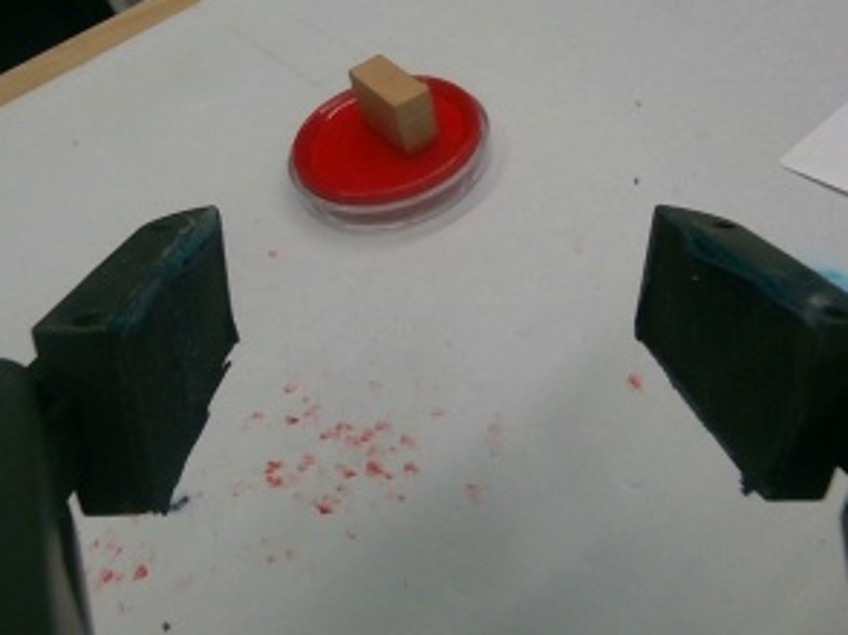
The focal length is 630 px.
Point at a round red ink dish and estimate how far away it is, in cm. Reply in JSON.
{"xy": [367, 186], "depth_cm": 22.9}
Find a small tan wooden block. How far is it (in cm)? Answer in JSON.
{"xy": [393, 93], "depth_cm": 22.3}
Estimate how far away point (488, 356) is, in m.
0.190
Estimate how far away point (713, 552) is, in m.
0.143
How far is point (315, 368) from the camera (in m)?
0.201
